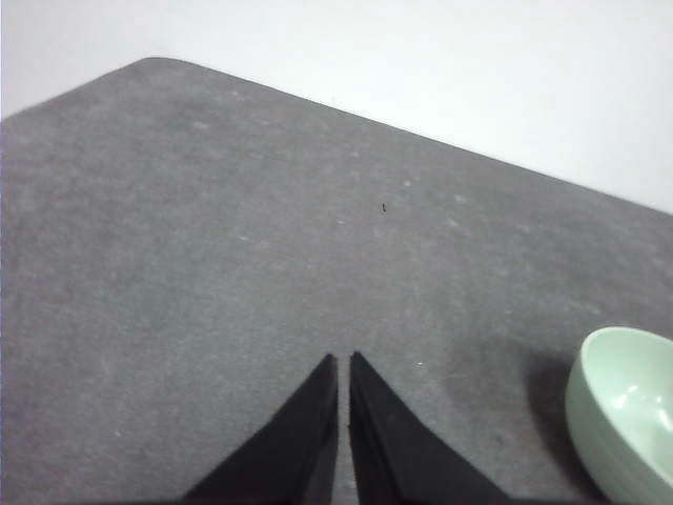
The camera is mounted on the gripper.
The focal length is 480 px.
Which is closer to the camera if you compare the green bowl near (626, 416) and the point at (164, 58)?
The green bowl near (626, 416).
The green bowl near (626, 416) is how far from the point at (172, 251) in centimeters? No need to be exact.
31 cm.
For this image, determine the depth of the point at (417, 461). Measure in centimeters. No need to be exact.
7 cm.
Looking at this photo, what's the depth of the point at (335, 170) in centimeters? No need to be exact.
52 cm.
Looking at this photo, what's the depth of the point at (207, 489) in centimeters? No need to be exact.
7 cm.
